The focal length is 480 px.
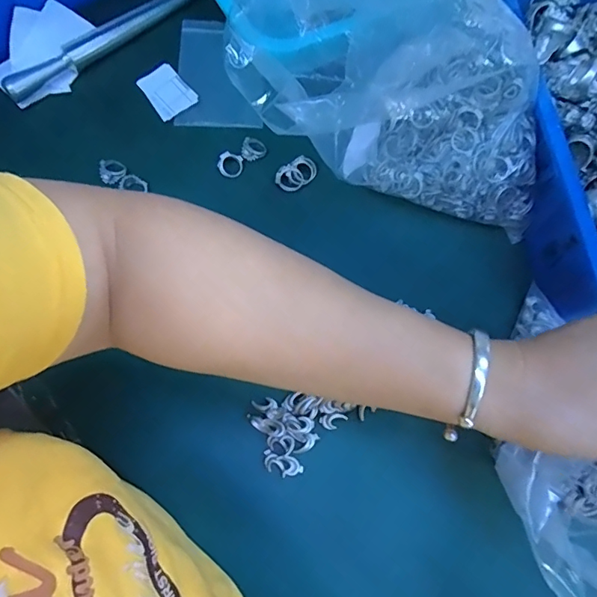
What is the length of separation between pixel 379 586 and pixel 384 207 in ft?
1.004

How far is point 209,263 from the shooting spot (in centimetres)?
21.1

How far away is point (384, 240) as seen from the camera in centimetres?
45.6

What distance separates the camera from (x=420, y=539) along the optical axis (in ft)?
1.143

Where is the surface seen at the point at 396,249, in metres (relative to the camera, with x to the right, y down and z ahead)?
(0.094, -0.047, 0.458)

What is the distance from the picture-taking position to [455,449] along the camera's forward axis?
14.07 inches

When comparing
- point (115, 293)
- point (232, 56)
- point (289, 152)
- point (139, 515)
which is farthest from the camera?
point (289, 152)

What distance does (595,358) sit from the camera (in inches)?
7.51

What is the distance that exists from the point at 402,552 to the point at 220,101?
0.407 m

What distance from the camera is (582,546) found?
28.0 centimetres

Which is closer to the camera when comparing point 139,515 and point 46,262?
point 46,262

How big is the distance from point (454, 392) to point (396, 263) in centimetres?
26.7

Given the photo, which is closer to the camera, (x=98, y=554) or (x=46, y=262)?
(x=46, y=262)

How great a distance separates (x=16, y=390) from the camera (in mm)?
350

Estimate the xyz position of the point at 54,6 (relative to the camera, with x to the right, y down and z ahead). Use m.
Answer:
(-0.226, -0.271, 0.443)

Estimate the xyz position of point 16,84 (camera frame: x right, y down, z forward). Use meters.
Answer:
(-0.245, -0.186, 0.415)

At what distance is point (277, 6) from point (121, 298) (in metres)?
0.259

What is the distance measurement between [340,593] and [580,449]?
22.6 cm

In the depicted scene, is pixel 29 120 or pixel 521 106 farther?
pixel 29 120

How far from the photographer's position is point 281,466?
0.343 meters

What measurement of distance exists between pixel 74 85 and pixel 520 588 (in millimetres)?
546

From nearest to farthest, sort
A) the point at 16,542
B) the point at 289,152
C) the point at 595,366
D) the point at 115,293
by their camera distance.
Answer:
the point at 16,542, the point at 595,366, the point at 115,293, the point at 289,152

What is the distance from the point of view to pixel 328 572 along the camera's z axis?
1.129 feet
